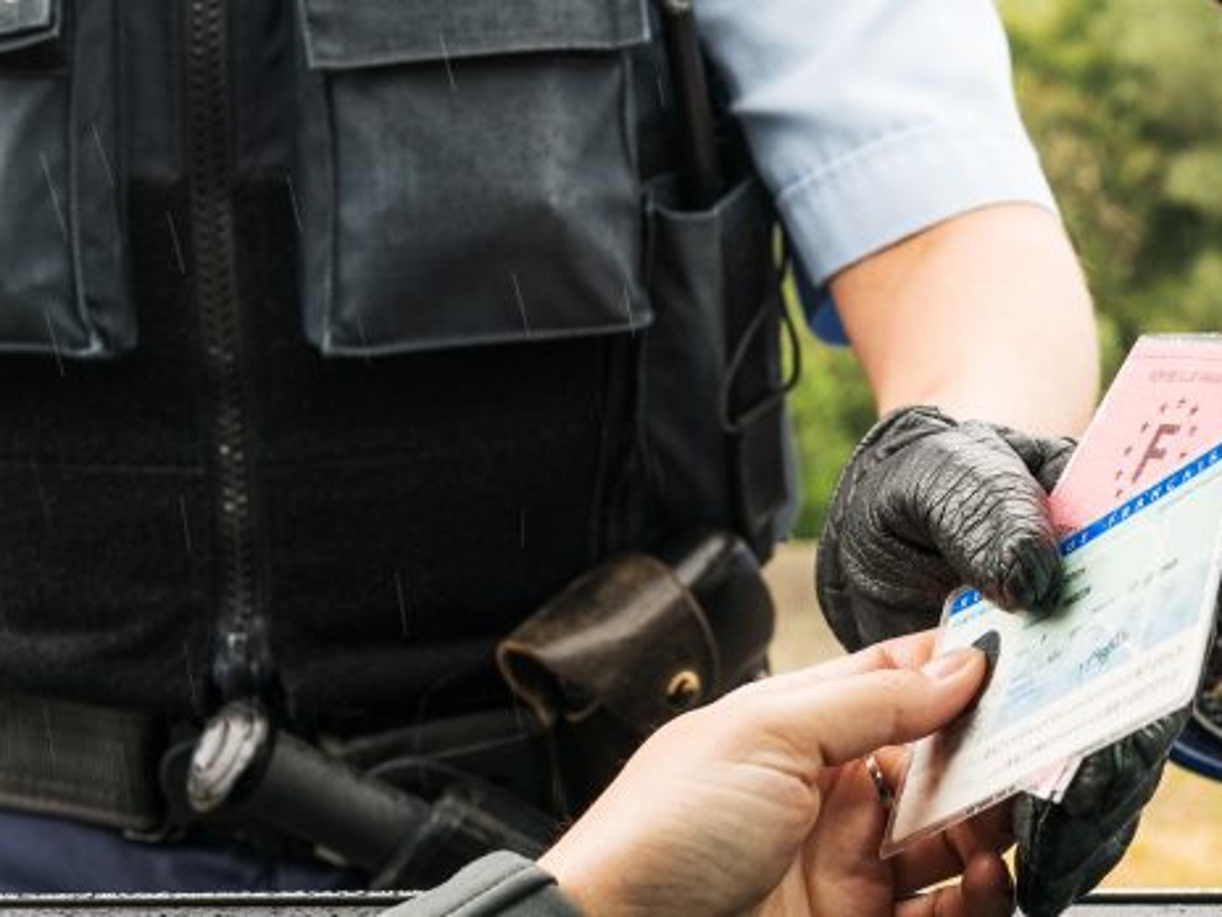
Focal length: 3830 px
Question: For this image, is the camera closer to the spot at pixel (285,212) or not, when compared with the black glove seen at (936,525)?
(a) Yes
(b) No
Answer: b

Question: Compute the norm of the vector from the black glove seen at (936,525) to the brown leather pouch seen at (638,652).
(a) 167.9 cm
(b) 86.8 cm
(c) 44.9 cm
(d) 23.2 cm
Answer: c

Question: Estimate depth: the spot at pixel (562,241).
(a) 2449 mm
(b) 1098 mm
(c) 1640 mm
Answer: c

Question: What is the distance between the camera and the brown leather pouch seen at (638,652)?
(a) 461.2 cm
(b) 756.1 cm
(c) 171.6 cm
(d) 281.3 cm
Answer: c

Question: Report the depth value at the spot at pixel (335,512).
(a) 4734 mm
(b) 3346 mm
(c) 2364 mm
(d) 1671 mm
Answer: d

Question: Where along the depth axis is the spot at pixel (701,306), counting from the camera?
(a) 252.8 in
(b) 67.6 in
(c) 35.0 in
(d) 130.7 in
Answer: b

